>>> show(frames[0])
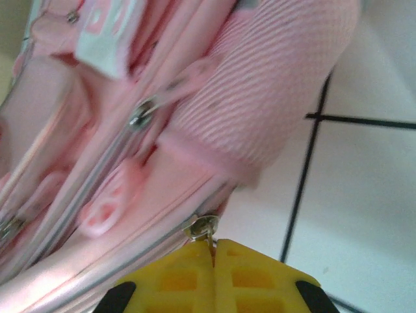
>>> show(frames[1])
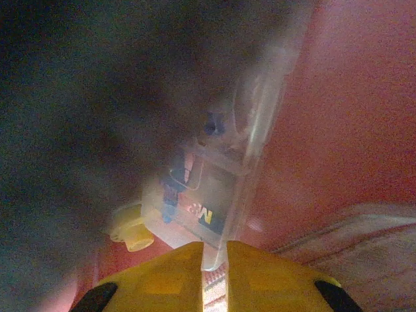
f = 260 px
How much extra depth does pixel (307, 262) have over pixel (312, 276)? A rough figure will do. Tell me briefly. How much farther pixel (307, 262) is than pixel (312, 276) from the camera: 48 millimeters.
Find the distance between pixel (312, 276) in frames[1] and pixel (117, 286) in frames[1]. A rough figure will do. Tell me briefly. Straight-line distance, pixel (312, 276) in frames[1] to pixel (117, 286) in frames[1]: 48 millimeters.
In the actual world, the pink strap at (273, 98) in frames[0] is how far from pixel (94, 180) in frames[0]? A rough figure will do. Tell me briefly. From the pink strap at (273, 98) in frames[0] to pixel (94, 180) in frames[0] it is 88 millimeters.
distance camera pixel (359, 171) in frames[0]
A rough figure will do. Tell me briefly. In camera coordinates, pixel (359, 171) in frames[0] has a depth of 141 millimeters.
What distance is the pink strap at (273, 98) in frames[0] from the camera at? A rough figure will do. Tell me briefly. From the lens, the pink strap at (273, 98) in frames[0] is about 86 millimeters away.
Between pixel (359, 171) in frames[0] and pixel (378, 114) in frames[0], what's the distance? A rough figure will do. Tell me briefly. Measured point to point, pixel (359, 171) in frames[0] and pixel (378, 114) in frames[0] are 32 millimeters apart.
